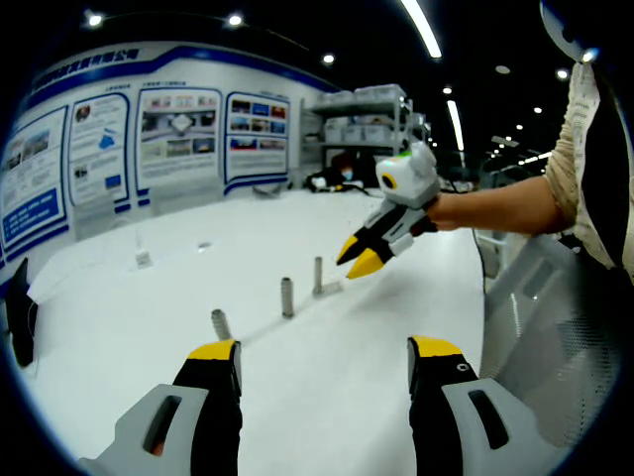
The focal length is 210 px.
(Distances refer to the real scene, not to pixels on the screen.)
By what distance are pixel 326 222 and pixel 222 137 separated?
76.16 inches

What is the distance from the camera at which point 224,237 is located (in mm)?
537

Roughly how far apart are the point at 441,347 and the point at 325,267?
1.047 ft

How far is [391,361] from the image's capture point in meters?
0.195

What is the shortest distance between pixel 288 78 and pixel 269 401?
3.239 m

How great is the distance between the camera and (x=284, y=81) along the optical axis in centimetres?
222.9

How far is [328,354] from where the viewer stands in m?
0.208

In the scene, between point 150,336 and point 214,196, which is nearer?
point 150,336

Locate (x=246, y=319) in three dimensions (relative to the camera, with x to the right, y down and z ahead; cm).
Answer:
(-9.8, 10.1, 25.3)

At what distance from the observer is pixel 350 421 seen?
131mm

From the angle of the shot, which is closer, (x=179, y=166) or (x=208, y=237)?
(x=208, y=237)

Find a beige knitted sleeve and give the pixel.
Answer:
(563, 177)

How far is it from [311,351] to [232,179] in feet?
7.642

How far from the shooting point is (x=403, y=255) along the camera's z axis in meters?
0.460

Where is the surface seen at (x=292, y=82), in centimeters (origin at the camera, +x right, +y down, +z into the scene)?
(-38.7, -226.6, 233.3)

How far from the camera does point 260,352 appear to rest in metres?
0.205

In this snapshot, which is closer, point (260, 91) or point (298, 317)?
point (298, 317)

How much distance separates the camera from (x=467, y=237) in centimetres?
60.6
